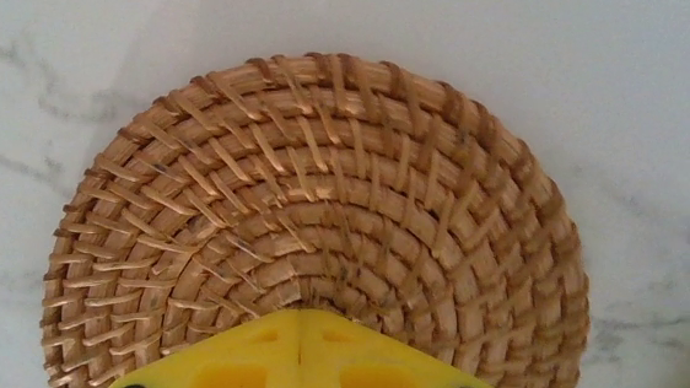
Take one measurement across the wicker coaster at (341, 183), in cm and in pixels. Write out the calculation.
Real size ~ 10.0 cm
Edges: (55, 234), (580, 253)
Apparent size = sqrt((580 - 55)**2 + (253 - 234)**2) = 525 px
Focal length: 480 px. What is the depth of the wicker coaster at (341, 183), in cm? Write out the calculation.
Distance from the camera = focal length * real size / apparent size = 480 * 10.0 / 525 = 9.1 cm
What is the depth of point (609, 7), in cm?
8.5
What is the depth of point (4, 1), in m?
0.08
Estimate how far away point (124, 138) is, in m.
0.09
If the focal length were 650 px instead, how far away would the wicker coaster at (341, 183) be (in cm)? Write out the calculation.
Distance from the camera = focal length * real size / apparent size = 650 * 10.0 / 525 = 12.4 cm
